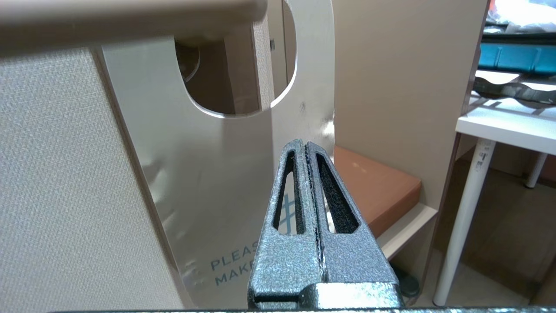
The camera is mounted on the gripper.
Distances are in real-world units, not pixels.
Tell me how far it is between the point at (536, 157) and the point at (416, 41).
52.6 in
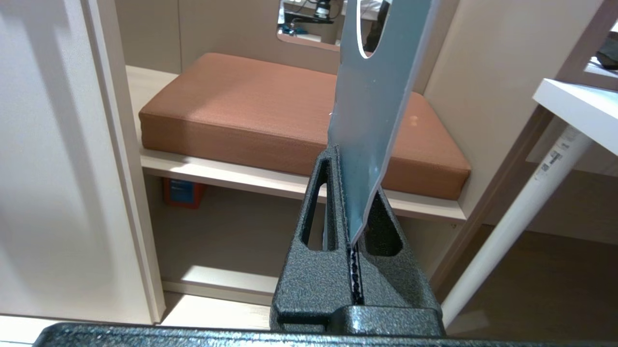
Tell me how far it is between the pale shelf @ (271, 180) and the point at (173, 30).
23.6 in
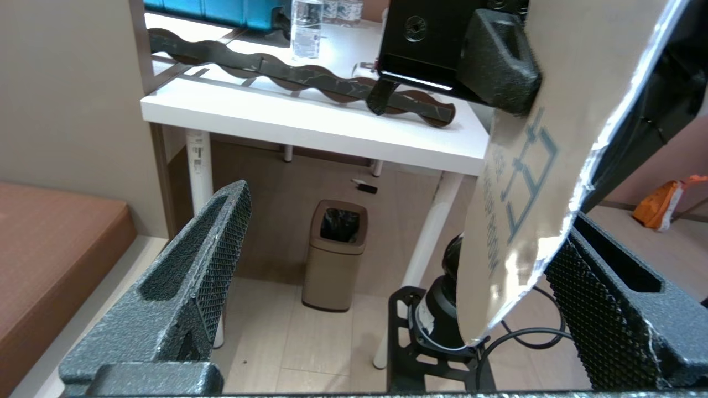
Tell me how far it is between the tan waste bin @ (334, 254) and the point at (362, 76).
20.5 in
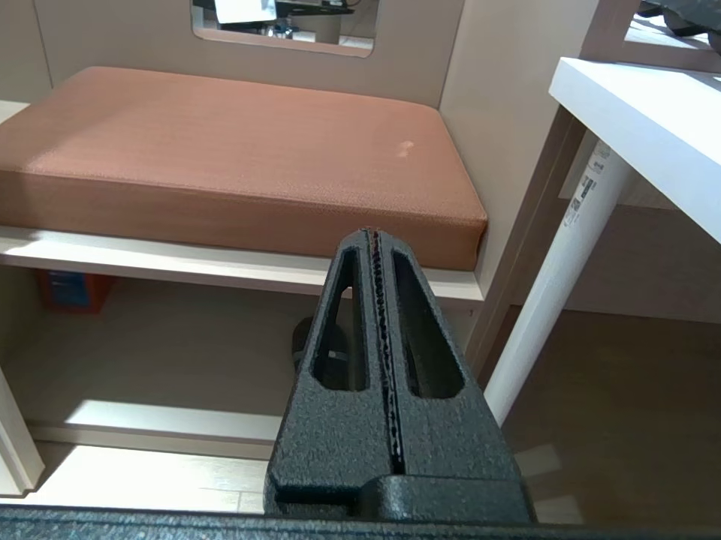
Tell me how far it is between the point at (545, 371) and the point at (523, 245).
24.2 in
